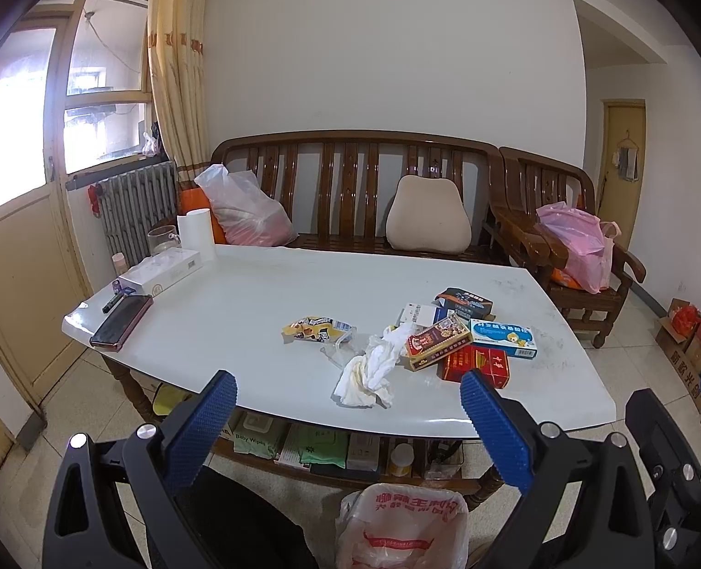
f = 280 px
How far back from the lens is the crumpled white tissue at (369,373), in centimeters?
The depth is 30.7 centimeters.
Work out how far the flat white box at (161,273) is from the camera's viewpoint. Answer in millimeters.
That's 514 millimeters.
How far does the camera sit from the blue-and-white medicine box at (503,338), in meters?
I'd say 0.371 meters.
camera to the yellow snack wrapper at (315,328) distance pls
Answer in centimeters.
It's about 39.8 centimeters away.
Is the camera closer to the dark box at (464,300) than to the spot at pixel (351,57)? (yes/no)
Yes.
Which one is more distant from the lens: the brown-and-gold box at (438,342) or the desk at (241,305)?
The desk is the farther one.
